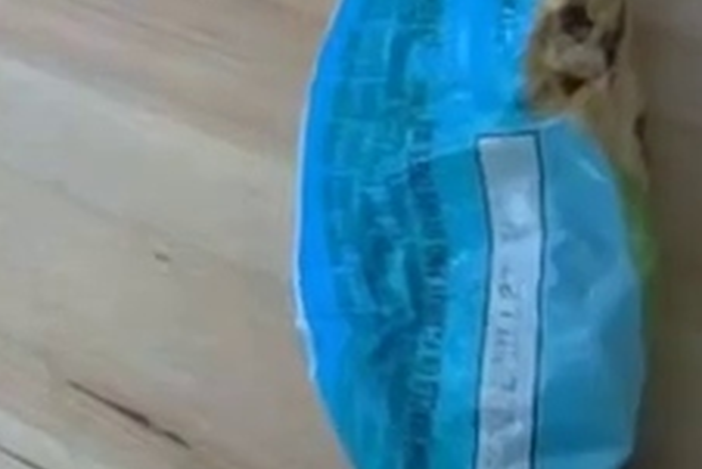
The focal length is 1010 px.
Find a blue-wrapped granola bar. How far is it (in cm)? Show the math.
Pixel: (476, 250)
Edges: (305, 340), (644, 342)
Size in pixels = √((644 − 305)² + (342 − 340)²) = 339 px
Real size ≈ 3.0 cm
Distance = focal length × real size / size in pixels = 1010 × 3.0 / 339 = 8.9 cm
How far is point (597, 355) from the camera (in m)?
0.085
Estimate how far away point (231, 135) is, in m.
0.117
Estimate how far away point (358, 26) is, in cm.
9.2
